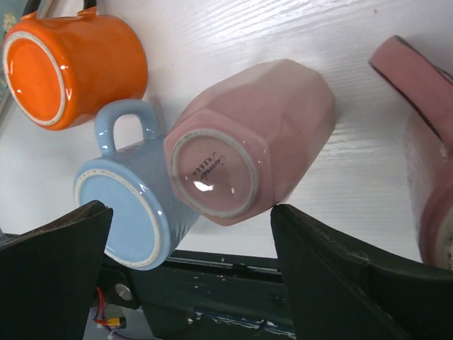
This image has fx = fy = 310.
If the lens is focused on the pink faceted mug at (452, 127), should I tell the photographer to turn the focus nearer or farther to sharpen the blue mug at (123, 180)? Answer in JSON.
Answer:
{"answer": "farther"}
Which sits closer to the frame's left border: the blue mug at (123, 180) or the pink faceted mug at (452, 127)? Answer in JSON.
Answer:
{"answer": "the blue mug"}
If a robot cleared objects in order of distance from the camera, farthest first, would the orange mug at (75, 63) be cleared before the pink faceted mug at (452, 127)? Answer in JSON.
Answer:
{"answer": "yes"}
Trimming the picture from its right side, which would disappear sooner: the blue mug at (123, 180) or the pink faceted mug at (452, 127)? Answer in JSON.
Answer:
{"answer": "the pink faceted mug"}
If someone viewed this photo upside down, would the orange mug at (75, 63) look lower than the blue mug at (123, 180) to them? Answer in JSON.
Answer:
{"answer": "yes"}
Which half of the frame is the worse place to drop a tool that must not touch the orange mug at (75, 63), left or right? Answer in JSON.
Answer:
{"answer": "left"}
